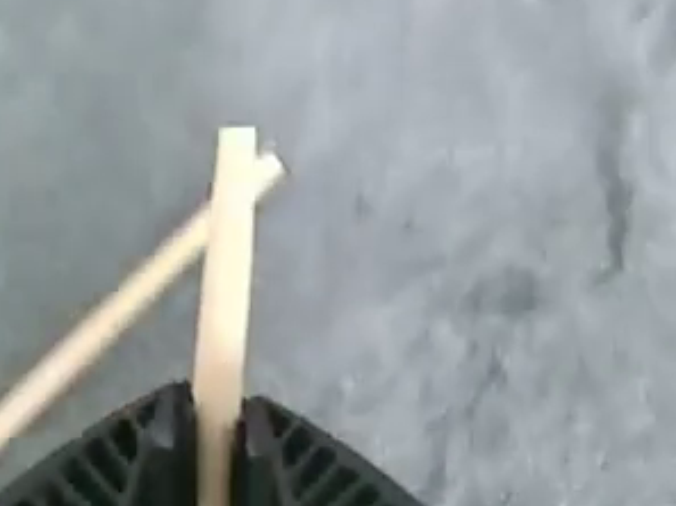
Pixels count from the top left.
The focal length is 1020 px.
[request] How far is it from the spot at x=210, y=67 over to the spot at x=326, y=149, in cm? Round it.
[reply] approx 3 centimeters
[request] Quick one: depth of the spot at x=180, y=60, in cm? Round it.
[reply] Looks like 24 centimeters.
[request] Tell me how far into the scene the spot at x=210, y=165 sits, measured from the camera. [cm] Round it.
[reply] Close to 23 centimeters.
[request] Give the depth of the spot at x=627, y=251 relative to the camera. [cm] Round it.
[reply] Around 24 centimeters.
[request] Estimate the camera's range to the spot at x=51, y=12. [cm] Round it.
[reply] The spot at x=51, y=12 sits about 24 centimeters away.
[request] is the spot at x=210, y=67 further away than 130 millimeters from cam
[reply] yes
